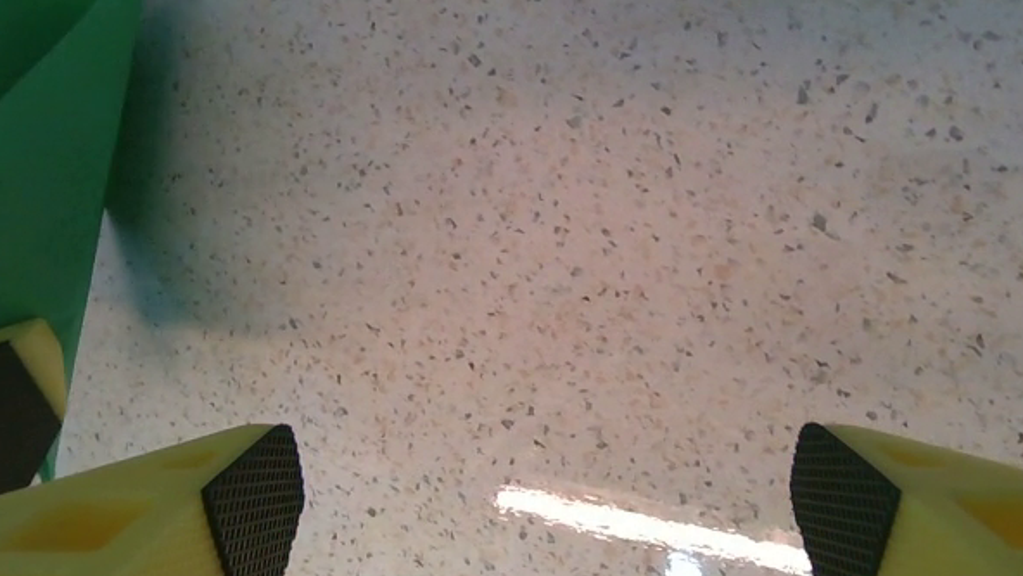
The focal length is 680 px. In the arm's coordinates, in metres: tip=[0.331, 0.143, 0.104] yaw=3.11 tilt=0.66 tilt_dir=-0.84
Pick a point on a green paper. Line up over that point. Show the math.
Green paper: at (75, 104)
Spot straight below the gripper: (721, 337)
Offset right in the picture ≈ -0.210 m
Offset up in the picture ≈ 0.072 m
Picture right, in the arm's axes = (cos(yaw), sin(yaw)) = (cos(3.11), sin(3.11)) = (-1.000, 0.032)
Picture up, in the arm's axes = (-sin(yaw), cos(yaw)) = (-0.032, -1.000)
Move = offset right · picture right + offset up · picture up = -0.210 · (-1.000, 0.032) + 0.072 · (-0.032, -1.000) = (0.208, -0.079) m
Target = tip + move = (0.331, 0.143) + (0.208, -0.079) = (0.539, 0.064) m
Length of the move = √(0.208² + (-0.079)²) = 0.222 m
Lined up before the move (within 0.02 m)? 0.222 ≥ 0.02, so no
